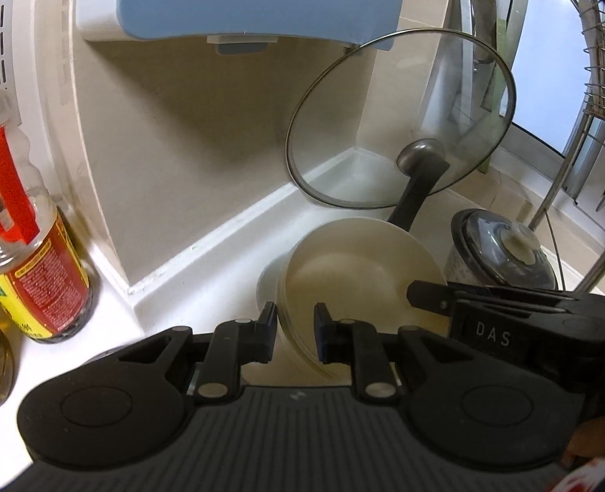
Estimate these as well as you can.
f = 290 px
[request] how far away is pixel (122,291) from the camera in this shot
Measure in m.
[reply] 0.234 meters
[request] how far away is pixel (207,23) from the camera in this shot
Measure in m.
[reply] 0.090 meters
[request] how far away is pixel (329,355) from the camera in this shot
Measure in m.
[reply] 0.103 meters
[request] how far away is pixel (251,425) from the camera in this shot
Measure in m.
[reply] 0.049 meters
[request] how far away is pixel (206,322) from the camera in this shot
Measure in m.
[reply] 0.291 meters
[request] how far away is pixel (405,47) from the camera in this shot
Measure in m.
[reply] 0.400 meters
